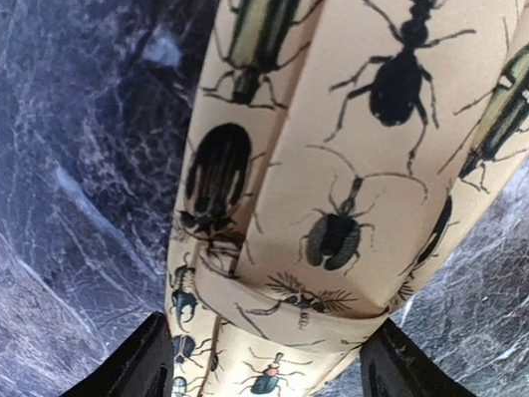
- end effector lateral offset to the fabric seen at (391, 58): 1.9 cm to the right
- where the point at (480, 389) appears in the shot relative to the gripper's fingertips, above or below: below
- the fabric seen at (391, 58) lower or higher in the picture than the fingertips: higher
